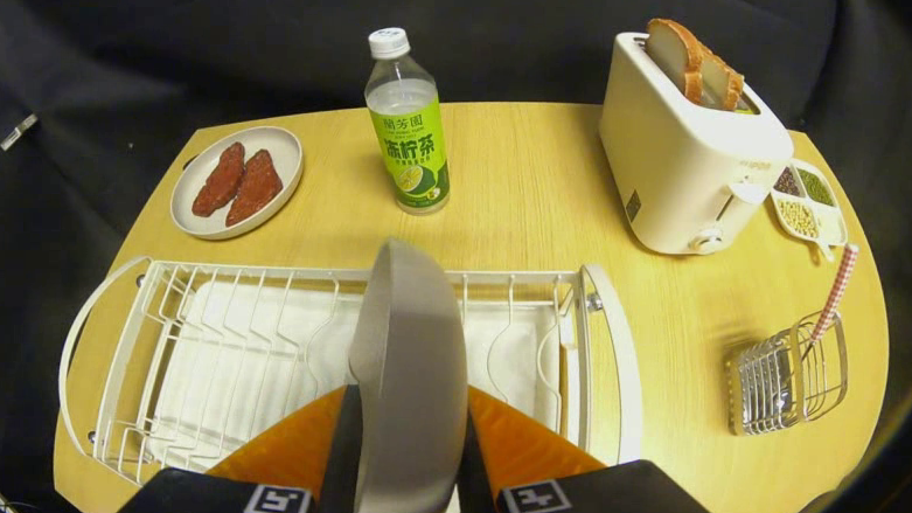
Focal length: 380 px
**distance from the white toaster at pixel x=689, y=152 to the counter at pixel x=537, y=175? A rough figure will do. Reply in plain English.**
Roughly 19 centimeters.

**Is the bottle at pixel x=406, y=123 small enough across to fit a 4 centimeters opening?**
No

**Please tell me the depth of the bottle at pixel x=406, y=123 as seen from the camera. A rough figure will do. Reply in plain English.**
Depth: 30 centimeters.

